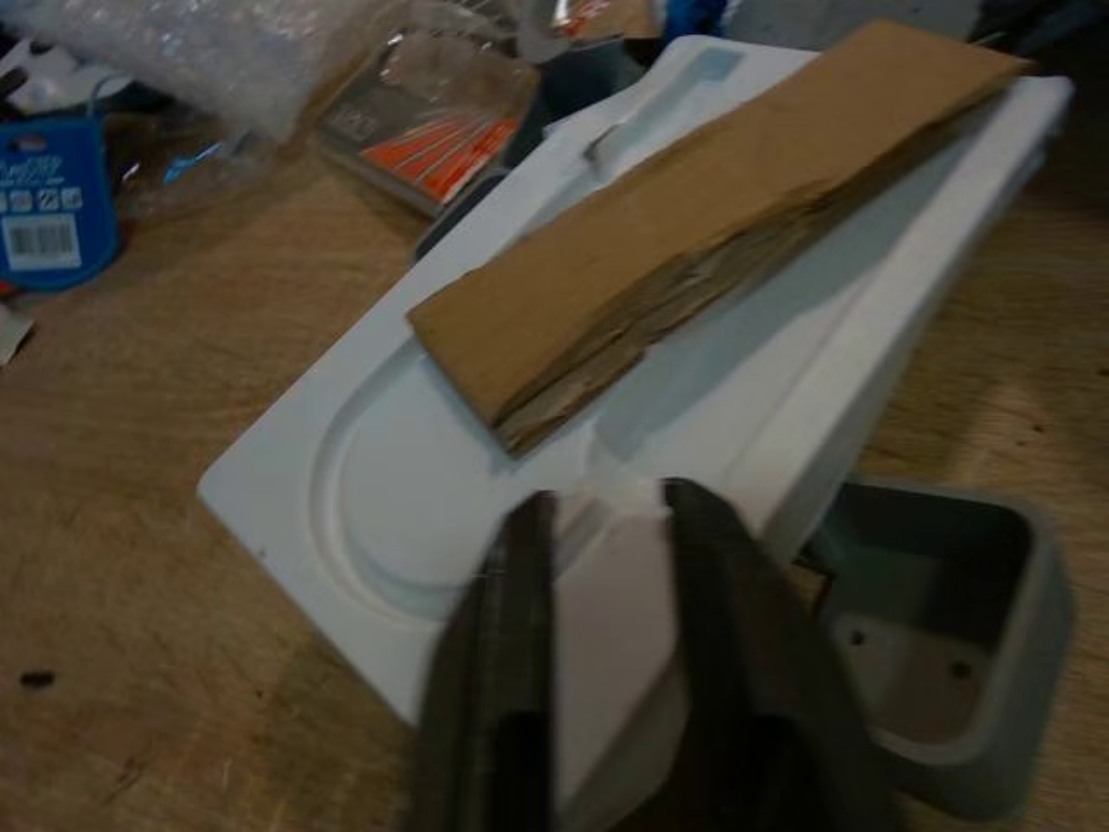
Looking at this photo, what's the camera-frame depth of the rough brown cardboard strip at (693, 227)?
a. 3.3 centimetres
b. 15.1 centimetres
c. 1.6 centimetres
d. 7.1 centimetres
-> b
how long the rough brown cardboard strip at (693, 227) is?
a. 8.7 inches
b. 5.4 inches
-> b
